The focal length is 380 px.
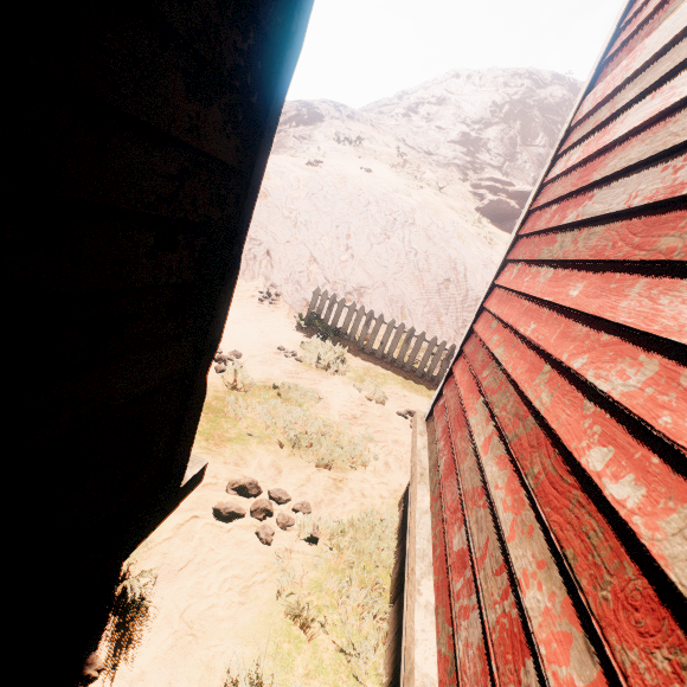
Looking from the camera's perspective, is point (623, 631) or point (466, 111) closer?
point (623, 631)

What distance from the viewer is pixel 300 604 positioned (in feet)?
8.28

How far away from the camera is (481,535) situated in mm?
1568

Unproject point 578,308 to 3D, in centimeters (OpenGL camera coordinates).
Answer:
(98, 14, -156)

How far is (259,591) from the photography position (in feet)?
8.54

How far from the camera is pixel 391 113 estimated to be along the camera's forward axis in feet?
112

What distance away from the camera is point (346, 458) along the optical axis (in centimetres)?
437

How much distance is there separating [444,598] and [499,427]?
2.74 ft

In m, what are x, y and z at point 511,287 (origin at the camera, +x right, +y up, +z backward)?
(1.21, 0.40, -2.73)

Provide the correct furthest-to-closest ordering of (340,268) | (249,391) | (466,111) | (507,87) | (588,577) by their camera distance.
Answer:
(507,87) → (466,111) → (340,268) → (249,391) → (588,577)

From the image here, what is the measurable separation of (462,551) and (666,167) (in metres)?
1.74

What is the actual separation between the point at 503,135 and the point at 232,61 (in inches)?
1464

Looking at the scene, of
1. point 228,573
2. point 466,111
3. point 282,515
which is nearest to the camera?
point 228,573

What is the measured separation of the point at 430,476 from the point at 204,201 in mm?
2335

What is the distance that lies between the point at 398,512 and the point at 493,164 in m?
31.5

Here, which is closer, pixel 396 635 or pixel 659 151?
pixel 659 151

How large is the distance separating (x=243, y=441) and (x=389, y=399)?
3310 mm

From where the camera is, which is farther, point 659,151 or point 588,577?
point 659,151

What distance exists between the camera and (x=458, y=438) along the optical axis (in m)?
2.45

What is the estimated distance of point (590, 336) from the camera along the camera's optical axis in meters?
1.40

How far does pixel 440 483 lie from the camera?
2484 millimetres

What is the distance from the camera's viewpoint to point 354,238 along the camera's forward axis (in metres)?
12.5

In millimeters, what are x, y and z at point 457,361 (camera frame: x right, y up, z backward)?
(1064, -174, -3497)
